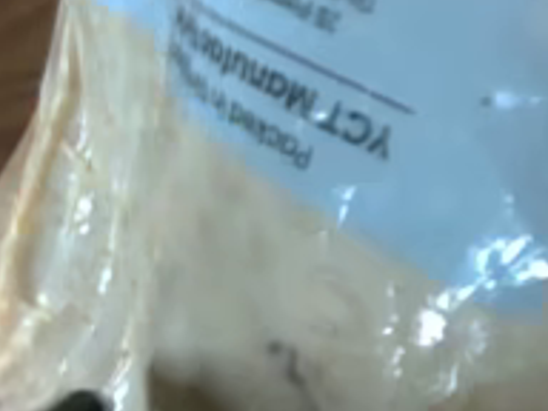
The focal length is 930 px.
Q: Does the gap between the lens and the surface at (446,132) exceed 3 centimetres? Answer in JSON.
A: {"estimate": true}
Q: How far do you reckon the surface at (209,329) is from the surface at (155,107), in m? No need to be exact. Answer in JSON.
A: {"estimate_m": 0.03}
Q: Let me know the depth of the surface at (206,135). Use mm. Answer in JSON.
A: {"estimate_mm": 104}
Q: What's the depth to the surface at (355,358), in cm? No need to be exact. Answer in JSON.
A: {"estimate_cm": 9}
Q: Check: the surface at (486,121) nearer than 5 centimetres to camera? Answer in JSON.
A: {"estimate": false}
